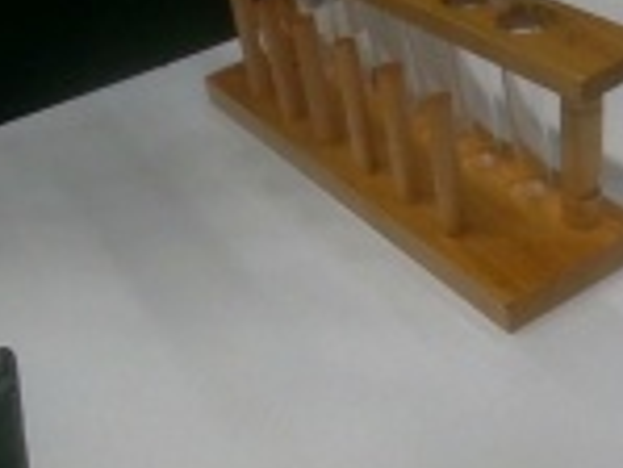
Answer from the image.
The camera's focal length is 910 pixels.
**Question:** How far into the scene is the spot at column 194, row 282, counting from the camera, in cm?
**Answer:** Roughly 36.9 centimetres.

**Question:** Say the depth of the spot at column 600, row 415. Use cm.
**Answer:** Roughly 27.7 centimetres from the viewpoint.

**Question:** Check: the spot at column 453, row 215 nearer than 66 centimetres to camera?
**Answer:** yes

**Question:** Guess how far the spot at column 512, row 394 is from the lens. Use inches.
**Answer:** 11.5 inches from the camera.

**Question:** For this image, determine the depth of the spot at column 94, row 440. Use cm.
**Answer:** It's about 30.9 centimetres away.

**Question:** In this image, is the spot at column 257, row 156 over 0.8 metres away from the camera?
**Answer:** no

